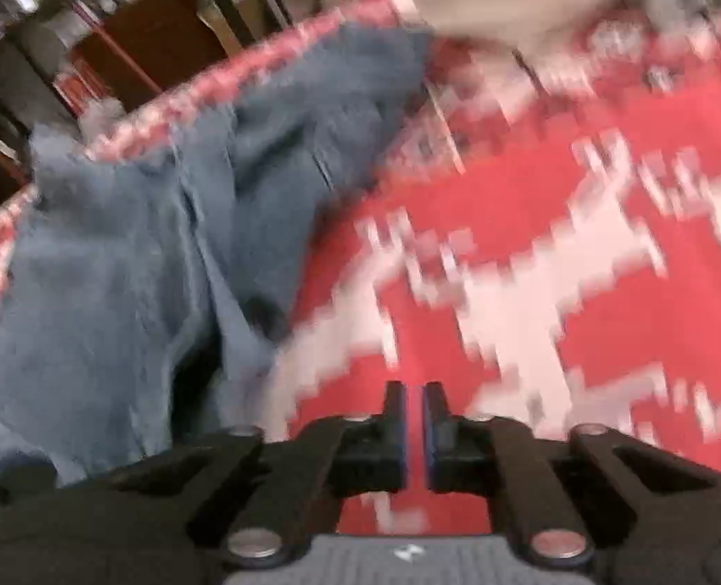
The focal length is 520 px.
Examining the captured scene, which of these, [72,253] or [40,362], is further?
[72,253]

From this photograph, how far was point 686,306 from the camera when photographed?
0.569 feet

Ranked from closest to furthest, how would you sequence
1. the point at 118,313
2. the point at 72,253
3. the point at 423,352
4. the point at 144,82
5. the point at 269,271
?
1. the point at 423,352
2. the point at 269,271
3. the point at 118,313
4. the point at 72,253
5. the point at 144,82

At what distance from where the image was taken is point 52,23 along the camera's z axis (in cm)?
165.9

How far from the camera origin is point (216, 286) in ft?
0.741

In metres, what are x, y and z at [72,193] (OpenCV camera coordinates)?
(-0.245, -0.079, 0.383)

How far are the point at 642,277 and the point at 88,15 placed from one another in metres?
2.032

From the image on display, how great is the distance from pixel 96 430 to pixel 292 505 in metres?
0.238

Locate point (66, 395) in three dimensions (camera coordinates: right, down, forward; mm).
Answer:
(-185, 66, 282)

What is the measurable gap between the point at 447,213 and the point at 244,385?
130mm

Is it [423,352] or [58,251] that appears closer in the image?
[423,352]

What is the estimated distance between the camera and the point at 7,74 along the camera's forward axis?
1701mm

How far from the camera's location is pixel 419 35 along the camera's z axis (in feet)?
1.096

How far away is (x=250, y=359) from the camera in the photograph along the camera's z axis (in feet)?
0.733

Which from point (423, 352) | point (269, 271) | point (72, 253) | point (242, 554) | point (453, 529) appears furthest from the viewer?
point (72, 253)

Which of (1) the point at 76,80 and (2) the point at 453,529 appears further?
(1) the point at 76,80

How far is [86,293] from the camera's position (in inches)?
13.10

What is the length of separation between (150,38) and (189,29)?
15.5 centimetres

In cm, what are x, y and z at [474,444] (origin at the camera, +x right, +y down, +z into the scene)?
(2.2, 3.0, 9.6)

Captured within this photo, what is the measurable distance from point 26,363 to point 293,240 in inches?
9.31

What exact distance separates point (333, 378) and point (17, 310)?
31.9cm

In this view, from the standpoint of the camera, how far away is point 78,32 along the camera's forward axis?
1.618 metres

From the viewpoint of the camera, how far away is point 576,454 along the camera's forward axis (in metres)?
0.083
